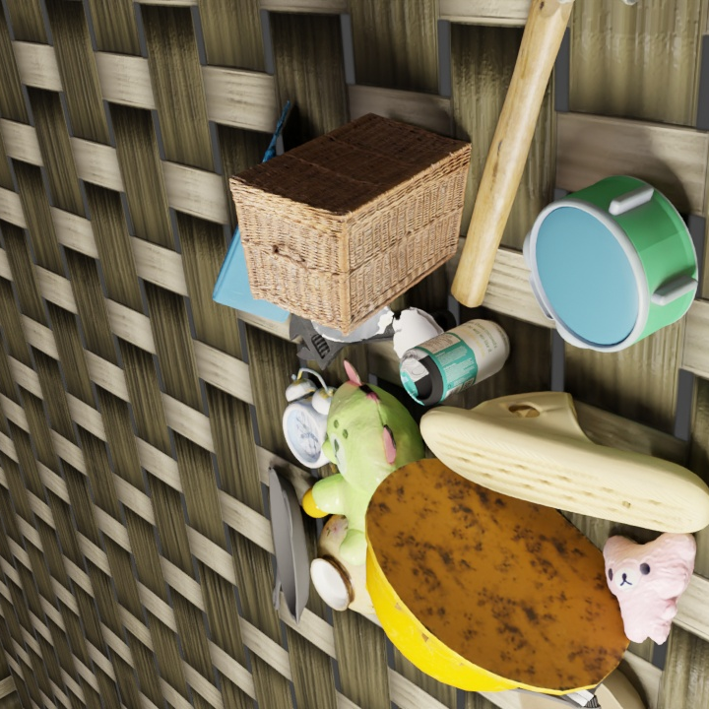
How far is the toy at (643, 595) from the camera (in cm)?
77.3
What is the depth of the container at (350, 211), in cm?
77.0
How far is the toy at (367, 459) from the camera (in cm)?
97.7
